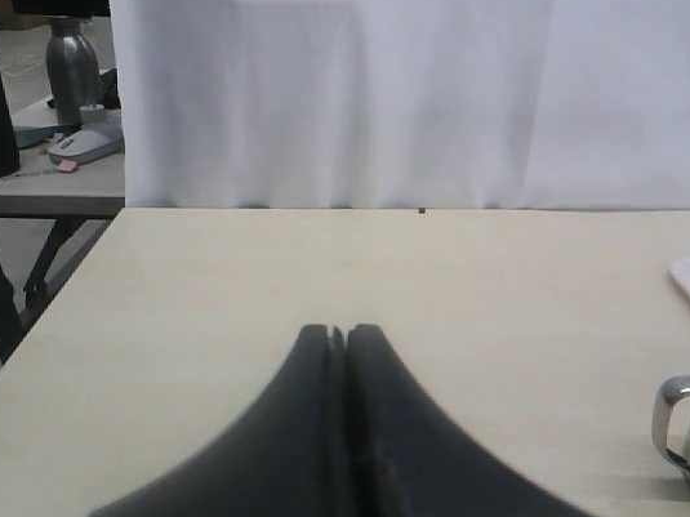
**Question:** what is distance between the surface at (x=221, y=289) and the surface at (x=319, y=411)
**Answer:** 47.6 centimetres

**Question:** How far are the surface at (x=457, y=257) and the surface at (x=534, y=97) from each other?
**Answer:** 18.4 centimetres

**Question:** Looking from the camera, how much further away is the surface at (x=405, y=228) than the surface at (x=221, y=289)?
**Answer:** 10.3 centimetres

